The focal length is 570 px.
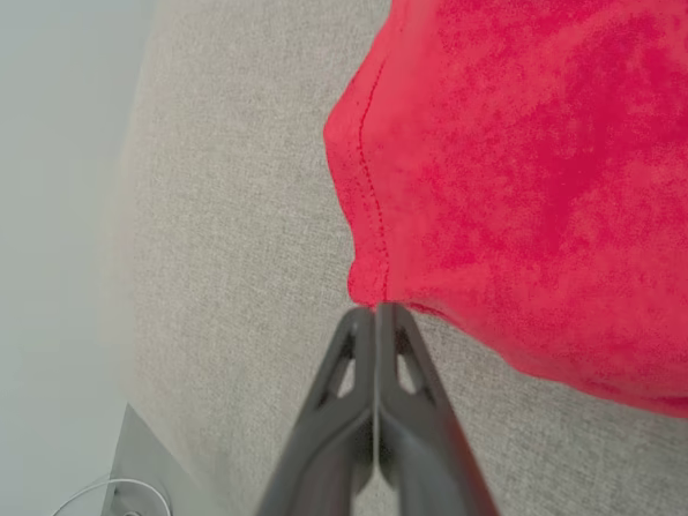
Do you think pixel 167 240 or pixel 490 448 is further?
pixel 167 240

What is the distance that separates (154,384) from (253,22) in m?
0.244

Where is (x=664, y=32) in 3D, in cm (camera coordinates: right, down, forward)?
(6.8, -4.8, 12.1)

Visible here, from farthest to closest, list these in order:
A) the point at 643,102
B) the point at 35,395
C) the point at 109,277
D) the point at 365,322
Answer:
the point at 35,395
the point at 109,277
the point at 643,102
the point at 365,322

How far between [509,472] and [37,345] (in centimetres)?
103.4

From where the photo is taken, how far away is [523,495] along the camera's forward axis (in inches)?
6.43

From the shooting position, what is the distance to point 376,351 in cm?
9.2

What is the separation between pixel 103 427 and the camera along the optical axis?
1.085m

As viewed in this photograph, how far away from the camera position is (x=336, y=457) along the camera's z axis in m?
0.074

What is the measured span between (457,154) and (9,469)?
1.133 metres

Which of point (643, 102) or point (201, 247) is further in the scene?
point (201, 247)

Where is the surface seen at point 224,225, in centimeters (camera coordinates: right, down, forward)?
(-6.8, -1.8, 33.1)

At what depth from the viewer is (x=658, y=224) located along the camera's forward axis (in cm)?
12.0

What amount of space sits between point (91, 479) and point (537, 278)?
1.205m

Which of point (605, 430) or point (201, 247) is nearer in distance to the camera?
point (605, 430)

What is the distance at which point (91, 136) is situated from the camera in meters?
1.132

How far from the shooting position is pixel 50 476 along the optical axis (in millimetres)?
1058

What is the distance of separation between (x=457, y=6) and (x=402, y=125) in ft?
0.110

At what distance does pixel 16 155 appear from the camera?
106.8 cm

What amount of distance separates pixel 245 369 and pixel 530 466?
0.167 metres

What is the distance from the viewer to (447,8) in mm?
153

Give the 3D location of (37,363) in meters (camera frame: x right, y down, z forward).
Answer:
(-0.547, 0.189, 1.019)

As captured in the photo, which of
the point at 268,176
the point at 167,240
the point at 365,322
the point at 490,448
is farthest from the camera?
the point at 167,240
